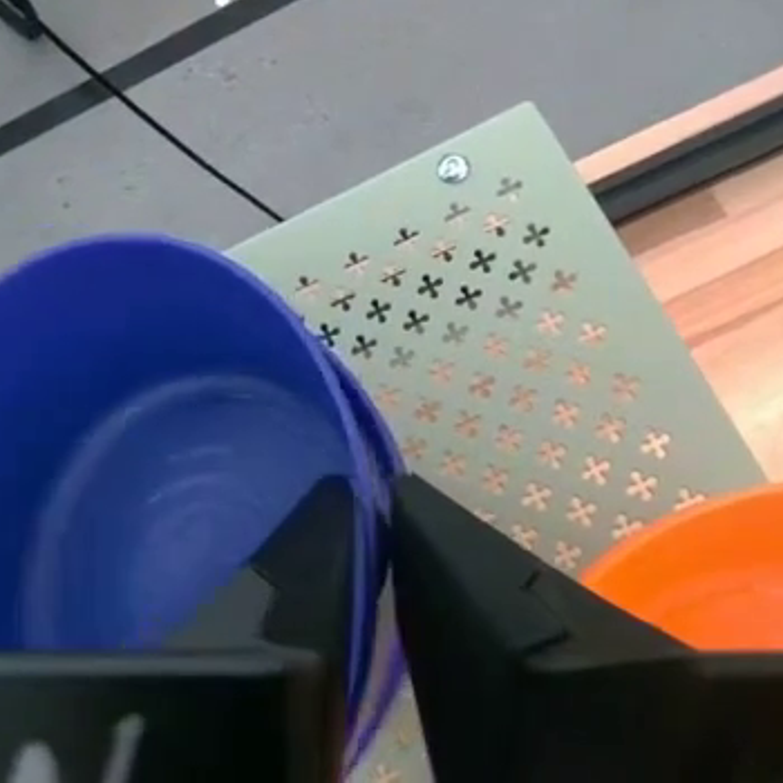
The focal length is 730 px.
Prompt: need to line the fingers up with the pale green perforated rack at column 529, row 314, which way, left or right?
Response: right

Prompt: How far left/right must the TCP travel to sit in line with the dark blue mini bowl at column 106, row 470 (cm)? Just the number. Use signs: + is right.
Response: -5.7

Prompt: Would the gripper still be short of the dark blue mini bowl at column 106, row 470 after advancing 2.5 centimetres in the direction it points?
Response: yes

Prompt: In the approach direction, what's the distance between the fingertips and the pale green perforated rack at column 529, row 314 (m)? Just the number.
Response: 0.099

